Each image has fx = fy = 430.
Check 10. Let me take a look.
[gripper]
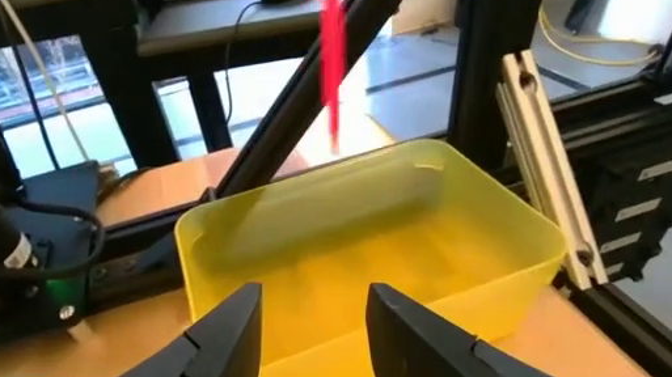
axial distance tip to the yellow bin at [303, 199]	7.1 inches
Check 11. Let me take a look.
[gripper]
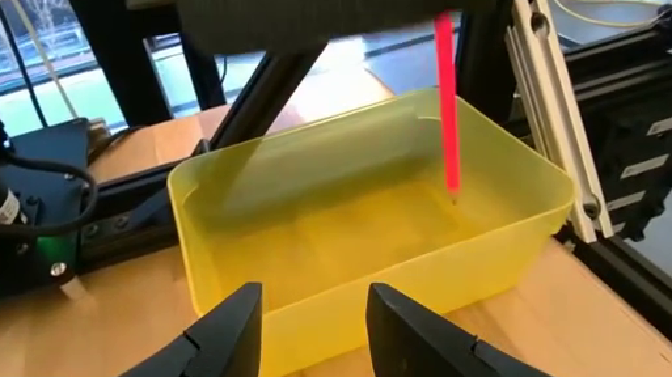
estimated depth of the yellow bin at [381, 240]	10.9 inches
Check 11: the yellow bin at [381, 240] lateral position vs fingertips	right: 2.2 inches
